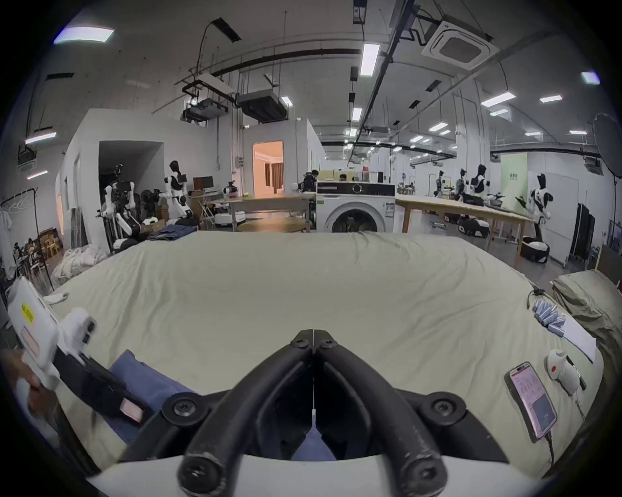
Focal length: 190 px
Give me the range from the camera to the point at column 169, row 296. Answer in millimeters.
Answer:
About 404 mm
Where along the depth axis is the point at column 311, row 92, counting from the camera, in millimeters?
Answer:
About 6200 mm
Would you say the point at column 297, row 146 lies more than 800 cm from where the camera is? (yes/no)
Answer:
No
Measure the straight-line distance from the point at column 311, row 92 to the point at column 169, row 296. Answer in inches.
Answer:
About 353 in
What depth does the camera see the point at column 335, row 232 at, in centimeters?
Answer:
About 143 cm
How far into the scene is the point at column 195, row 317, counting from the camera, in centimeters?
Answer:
About 34 cm
